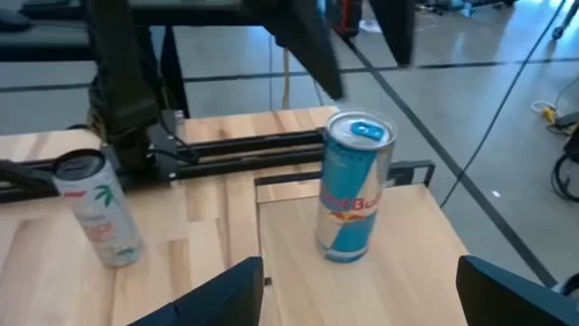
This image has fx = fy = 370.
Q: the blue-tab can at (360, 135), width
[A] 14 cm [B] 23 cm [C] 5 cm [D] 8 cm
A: C
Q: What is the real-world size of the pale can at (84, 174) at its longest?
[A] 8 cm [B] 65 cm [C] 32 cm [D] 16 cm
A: D
